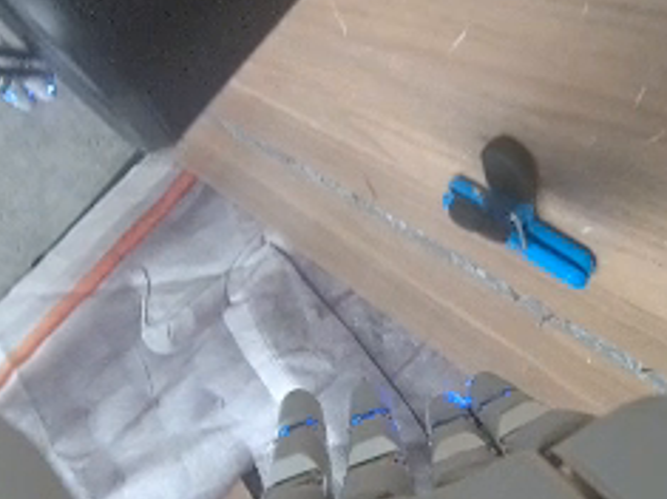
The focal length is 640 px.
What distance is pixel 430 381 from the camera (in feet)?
2.159

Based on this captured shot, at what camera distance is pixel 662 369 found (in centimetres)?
29.8

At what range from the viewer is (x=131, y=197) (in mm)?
1044

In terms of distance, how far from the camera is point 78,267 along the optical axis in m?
1.009

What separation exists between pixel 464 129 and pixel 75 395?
746 millimetres

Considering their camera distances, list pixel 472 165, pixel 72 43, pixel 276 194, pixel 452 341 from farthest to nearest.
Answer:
1. pixel 276 194
2. pixel 452 341
3. pixel 472 165
4. pixel 72 43

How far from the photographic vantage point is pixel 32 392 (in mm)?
896

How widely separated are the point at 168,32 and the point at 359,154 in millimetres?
241

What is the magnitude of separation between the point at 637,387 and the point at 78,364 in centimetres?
76.3

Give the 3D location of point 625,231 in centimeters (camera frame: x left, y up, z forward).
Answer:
(-10.9, 0.5, 23.8)

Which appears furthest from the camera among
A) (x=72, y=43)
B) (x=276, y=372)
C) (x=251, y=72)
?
(x=276, y=372)

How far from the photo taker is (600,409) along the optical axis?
0.410 metres

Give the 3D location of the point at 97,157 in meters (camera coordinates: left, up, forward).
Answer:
(0.396, 0.136, 1.107)

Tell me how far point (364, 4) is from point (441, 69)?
0.127 ft

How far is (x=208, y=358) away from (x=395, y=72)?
0.577 m

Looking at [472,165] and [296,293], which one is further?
[296,293]

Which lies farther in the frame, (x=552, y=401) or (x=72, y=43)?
(x=552, y=401)

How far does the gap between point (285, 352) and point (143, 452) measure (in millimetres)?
215

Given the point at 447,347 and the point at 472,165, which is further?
the point at 447,347

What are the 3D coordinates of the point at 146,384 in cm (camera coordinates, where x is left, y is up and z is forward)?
(24.3, -16.4, 81.6)

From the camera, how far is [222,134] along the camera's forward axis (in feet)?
2.060

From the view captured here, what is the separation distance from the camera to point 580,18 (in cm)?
18.2

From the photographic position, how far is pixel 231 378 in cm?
76.4
